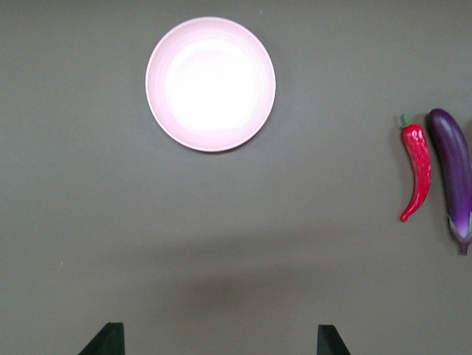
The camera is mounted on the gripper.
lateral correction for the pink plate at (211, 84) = left
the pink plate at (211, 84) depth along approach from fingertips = 369 millimeters
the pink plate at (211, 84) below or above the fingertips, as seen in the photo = above
